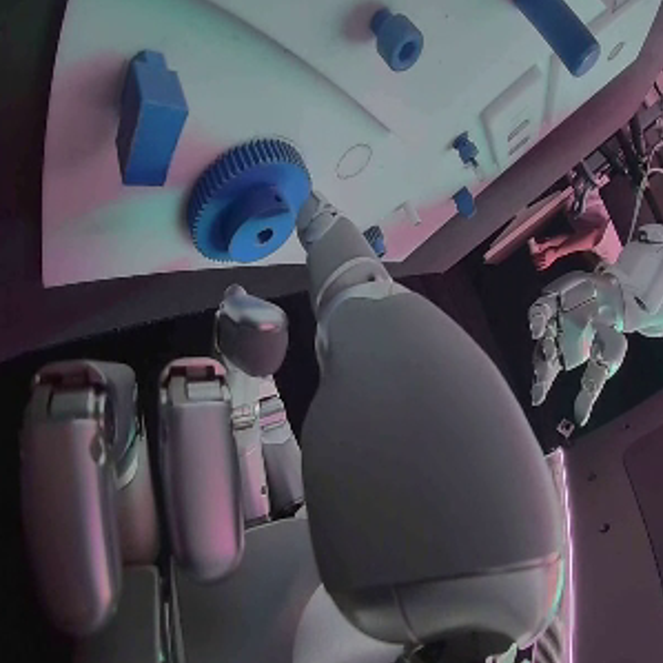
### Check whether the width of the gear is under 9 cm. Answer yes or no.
yes

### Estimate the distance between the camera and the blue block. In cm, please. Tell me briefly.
The depth of the blue block is 5.2 cm.

